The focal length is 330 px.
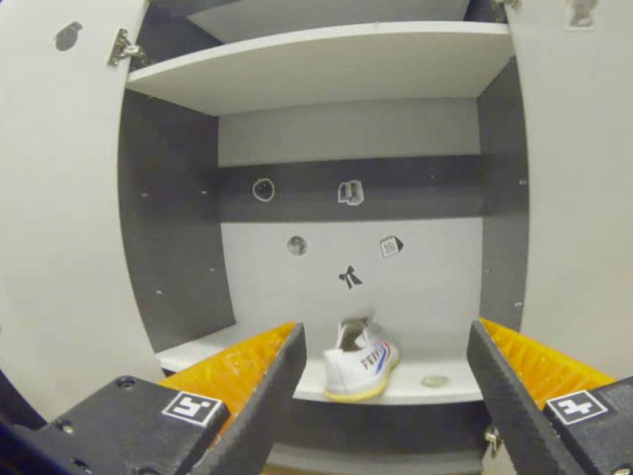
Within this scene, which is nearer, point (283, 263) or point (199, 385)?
point (199, 385)

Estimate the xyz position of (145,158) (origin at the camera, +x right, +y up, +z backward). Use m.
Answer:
(-0.259, 0.120, -0.417)

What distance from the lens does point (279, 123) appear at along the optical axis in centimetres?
56.3

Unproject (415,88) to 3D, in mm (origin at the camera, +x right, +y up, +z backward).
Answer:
(146, 260, -431)

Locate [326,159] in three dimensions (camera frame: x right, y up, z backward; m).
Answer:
(0.015, 0.153, -0.548)

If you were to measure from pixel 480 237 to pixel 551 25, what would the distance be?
411 millimetres

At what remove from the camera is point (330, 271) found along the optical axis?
57.7 centimetres

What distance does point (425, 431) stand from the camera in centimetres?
44.2

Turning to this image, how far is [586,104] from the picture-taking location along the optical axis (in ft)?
0.456

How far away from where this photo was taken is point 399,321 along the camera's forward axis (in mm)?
557

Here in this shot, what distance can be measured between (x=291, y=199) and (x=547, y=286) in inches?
17.52

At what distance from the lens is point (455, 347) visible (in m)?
0.481

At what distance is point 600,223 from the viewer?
150 mm

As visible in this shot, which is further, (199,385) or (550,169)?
(550,169)

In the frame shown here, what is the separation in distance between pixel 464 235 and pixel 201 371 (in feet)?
1.614

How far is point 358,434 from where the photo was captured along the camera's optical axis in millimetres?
463

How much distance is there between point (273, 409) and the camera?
0.342 ft

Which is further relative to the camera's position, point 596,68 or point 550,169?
point 550,169

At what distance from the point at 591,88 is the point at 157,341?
0.588 metres

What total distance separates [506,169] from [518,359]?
1.158ft

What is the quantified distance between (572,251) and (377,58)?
0.315 meters

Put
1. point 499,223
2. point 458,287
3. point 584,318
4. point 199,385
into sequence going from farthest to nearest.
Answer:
point 458,287 > point 499,223 > point 584,318 > point 199,385

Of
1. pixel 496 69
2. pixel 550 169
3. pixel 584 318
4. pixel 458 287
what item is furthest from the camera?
pixel 458 287
